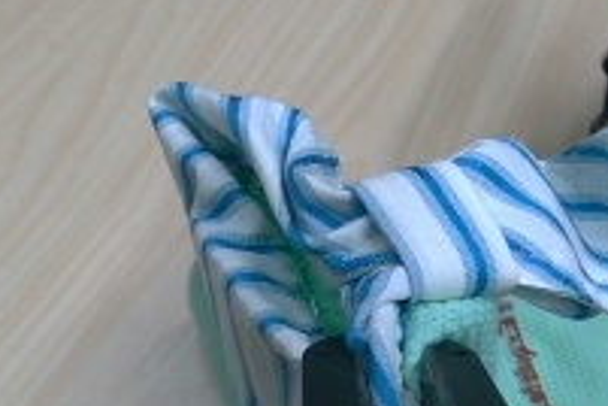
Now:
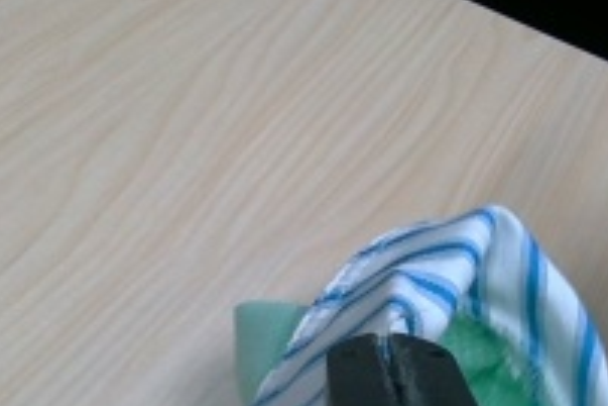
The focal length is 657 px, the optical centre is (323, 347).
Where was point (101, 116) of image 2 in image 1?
[46, 67]
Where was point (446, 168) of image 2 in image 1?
[419, 67]
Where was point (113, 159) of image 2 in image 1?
[62, 109]
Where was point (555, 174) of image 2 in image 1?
[540, 56]
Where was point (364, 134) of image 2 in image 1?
[327, 44]
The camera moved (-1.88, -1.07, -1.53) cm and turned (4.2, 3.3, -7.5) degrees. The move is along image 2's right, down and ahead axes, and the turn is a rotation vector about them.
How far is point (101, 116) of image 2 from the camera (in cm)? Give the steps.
In image 1: (46, 67)
Lens distortion: small
Corrected for the turn = (46, 67) rotated by (-4.2, -3.3, 7.5) degrees = (46, 81)
Parallax in x = 46 - 101 = -55 px
Pixels from centre = 46 - 323 = -277 px
Depth = (focal length * move right - pixels from centre * move ahead) / parallax = (657 * (-1.88) - (-277) * (-1.53)) / (-55) = (-1235.16 - 423.81) / (-55) = -1658.97 / (-55) = 30.2 cm
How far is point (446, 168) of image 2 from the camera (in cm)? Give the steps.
In image 1: (419, 67)
Lens distortion: small
Corrected for the turn = (419, 67) rotated by (-4.2, -3.3, 7.5) degrees = (410, 136)
Parallax in x = 410 - 446 = -36 px
Pixels from centre = 410 - 323 = 87 px
Depth = (focal length * move right - pixels from centre * move ahead) / parallax = (657 * (-1.88) - 87 * (-1.53)) / (-36) = (-1235.16 - (-133.11)) / (-36) = -1102.05 / (-36) = 30.6 cm
